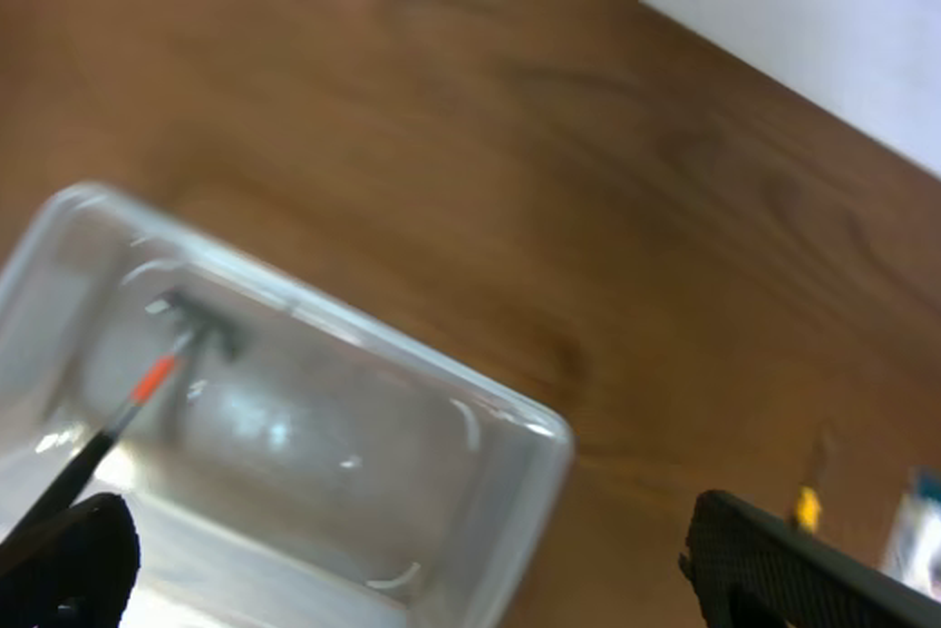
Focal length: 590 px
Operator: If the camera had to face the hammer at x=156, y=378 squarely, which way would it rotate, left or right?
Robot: Left.
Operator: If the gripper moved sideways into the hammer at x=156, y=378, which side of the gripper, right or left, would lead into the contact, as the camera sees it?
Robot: Left.
